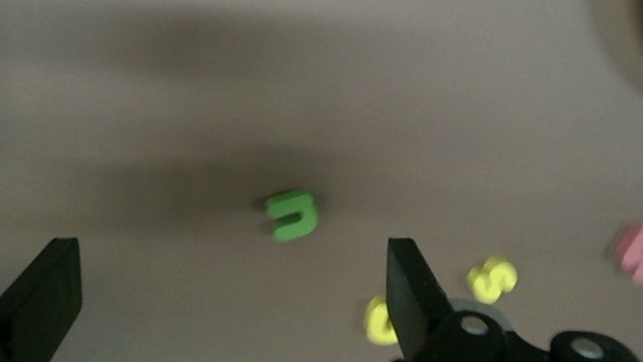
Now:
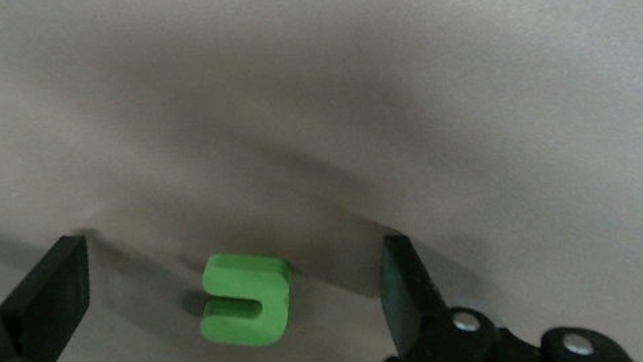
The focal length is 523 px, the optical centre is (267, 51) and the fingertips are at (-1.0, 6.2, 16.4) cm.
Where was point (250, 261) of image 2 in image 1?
[291, 194]
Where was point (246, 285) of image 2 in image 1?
[291, 206]
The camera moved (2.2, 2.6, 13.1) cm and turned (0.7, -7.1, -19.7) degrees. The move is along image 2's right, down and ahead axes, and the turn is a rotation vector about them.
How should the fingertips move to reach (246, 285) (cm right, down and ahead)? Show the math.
In image 1: (291, 206)
Lens distortion: small
Without the rotation = (291, 206) rotated by (-0.7, 7.1, 19.7) degrees = (300, 224)
Shift in y = 224 - 285 = -61 px
Pixels from centre = 224 - 51 = 173 px
Depth = (focal length * move down - pixels from centre * move ahead) / shift = (523 * 2.6 - 173 * 13.1) / (-61) = (1359.8 - 2266.3) / (-61) = -906.5 / (-61) = 14.9 cm
Right of the camera = (x - centre x) * depth / focal length = (246 - 267) * 14.9 / 523 = -0.6 cm
Down from the camera = (y - centre y) * depth / focal length = (285 - 51) * 14.9 / 523 = 6.7 cm
Offset = (right, down, depth) - fingertips = (-0.6, 6.7, 14.9) - (-1.0, 6.2, 16.4) = (0.4, 0.5, -1.5) cm
Between the fingers? yes
